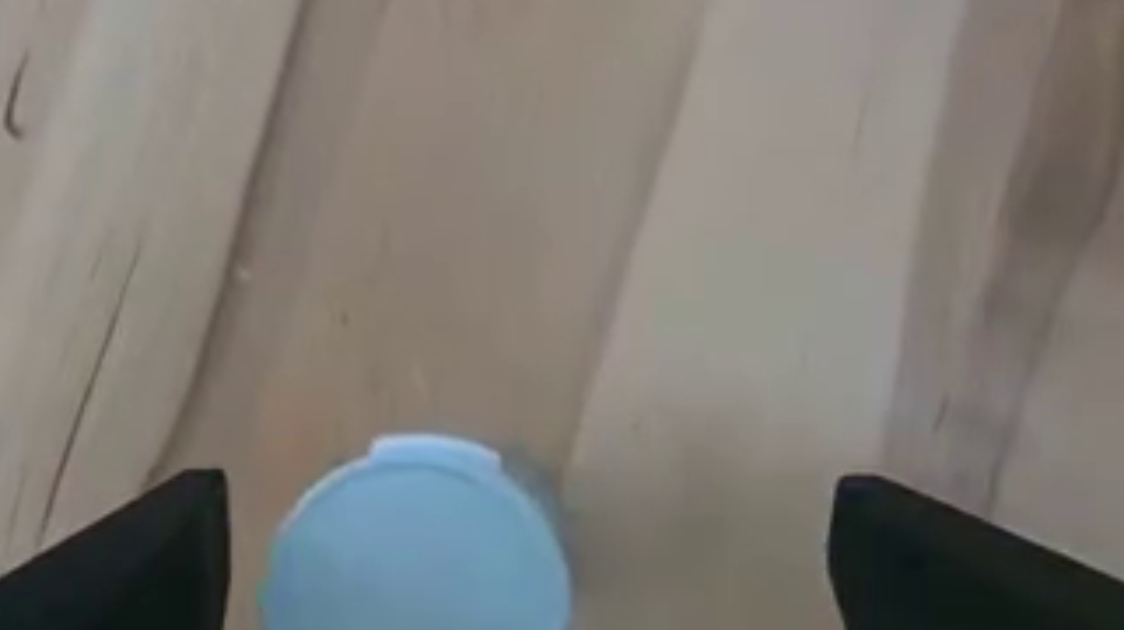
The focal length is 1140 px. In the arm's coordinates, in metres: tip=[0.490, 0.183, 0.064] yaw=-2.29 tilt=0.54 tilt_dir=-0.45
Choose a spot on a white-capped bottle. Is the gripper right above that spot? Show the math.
White-capped bottle: at (421, 596)
Where the gripper would land: (538, 519)
Gap right in the picture: about -0.008 m
Gap up in the picture: about -0.006 m
Picture right, in the arm's axes = (cos(yaw), sin(yaw)) = (cos(-2.29), sin(-2.29)) = (-0.659, -0.752)
Picture up, in the arm's axes = (-sin(yaw), cos(yaw)) = (0.752, -0.659)
Move = gap right * picture right + gap up * picture up = -0.008 * (-0.659, -0.752) + (-0.006) * (0.752, -0.659) = (0.001, 0.010) m
Target = tip + move = (0.490, 0.183) + (0.001, 0.010) = (0.491, 0.193) m
Length of the move = sqrt(0.001^2 + 0.010^2) = 0.010 m
Lined up (within 0.02 m)? 0.010 < 0.02, so yes
